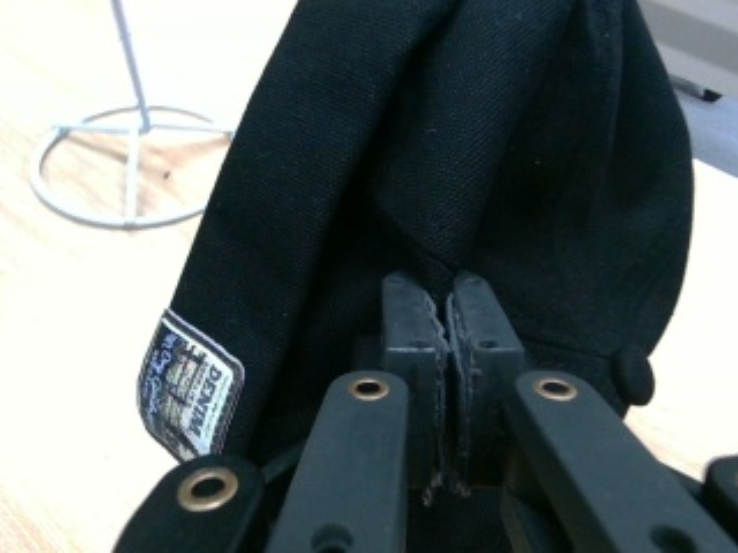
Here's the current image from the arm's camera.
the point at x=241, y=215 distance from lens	102 mm
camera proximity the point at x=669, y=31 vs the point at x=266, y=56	the point at x=266, y=56
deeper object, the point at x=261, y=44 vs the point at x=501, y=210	the point at x=261, y=44
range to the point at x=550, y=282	142 mm
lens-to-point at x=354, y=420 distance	65 mm
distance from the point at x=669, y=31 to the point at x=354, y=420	1459 mm
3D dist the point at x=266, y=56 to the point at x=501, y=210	411 mm
